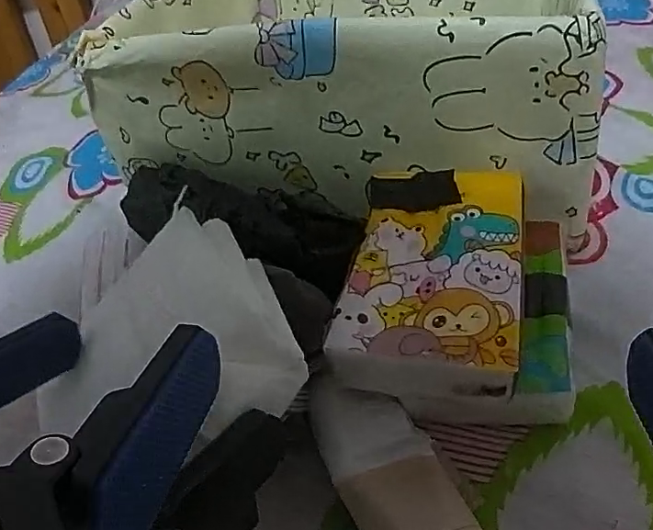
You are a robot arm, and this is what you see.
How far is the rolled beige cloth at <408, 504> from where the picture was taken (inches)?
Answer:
Approx. 6 inches
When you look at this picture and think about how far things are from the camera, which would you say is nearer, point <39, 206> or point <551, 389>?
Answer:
Point <551, 389>
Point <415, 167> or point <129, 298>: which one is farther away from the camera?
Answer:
Point <415, 167>
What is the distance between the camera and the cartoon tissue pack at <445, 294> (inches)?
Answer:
Approx. 6 inches
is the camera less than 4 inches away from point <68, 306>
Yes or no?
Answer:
No
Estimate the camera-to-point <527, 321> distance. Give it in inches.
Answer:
Approx. 7 inches
